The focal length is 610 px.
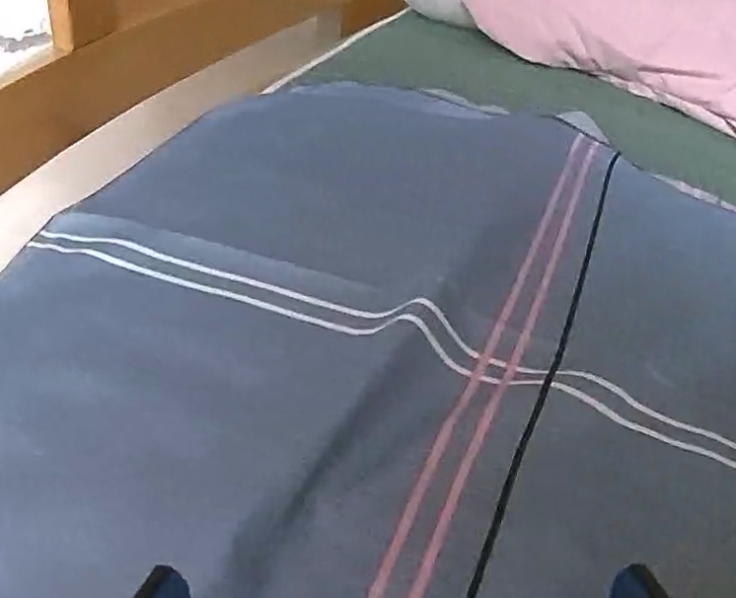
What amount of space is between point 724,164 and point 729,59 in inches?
7.28

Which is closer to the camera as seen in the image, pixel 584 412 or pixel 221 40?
pixel 584 412

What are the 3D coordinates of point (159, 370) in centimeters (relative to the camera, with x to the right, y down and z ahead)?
(-9.8, 3.1, 27.2)

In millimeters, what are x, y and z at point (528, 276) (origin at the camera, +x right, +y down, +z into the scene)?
(93, -15, 347)

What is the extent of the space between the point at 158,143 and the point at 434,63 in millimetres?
314

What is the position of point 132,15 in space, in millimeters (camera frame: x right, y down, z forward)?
(-175, -221, 400)

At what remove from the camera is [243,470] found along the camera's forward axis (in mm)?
234

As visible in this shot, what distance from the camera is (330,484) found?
0.763 ft

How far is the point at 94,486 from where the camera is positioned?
0.22 meters

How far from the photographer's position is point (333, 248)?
351mm

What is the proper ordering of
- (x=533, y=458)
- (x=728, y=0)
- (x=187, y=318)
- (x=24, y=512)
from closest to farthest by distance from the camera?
(x=24, y=512)
(x=533, y=458)
(x=187, y=318)
(x=728, y=0)

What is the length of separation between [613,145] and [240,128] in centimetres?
31.0

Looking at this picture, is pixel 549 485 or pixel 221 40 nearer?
pixel 549 485

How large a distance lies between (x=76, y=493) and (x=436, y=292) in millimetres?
202

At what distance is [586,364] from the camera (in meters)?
0.30

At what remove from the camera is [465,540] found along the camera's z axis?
8.60 inches

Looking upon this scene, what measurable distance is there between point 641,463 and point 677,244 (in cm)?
21.1

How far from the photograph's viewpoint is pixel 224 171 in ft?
1.36

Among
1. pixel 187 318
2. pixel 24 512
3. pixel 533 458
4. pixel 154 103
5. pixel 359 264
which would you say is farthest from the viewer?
pixel 154 103

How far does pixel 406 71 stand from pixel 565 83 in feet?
0.60

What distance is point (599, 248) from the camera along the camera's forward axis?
0.38 meters

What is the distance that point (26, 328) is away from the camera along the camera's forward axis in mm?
291

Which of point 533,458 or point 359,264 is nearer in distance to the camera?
point 533,458
